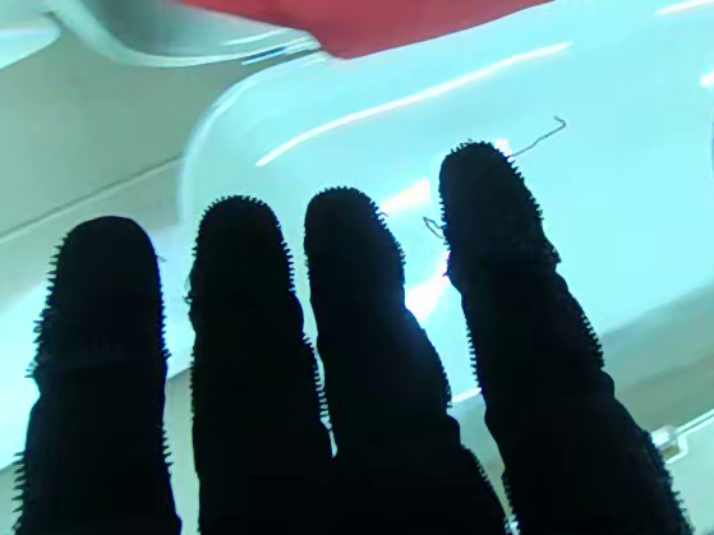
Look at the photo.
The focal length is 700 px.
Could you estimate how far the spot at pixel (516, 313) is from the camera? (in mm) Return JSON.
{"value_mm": 105}
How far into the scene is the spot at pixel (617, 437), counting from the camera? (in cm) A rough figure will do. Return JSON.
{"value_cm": 10}
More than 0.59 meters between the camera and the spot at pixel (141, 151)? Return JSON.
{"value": false}
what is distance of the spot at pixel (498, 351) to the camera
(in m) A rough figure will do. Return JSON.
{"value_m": 0.10}
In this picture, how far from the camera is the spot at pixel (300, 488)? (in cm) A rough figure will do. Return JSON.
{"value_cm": 10}
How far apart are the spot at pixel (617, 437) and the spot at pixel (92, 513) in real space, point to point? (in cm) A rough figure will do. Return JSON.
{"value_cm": 7}
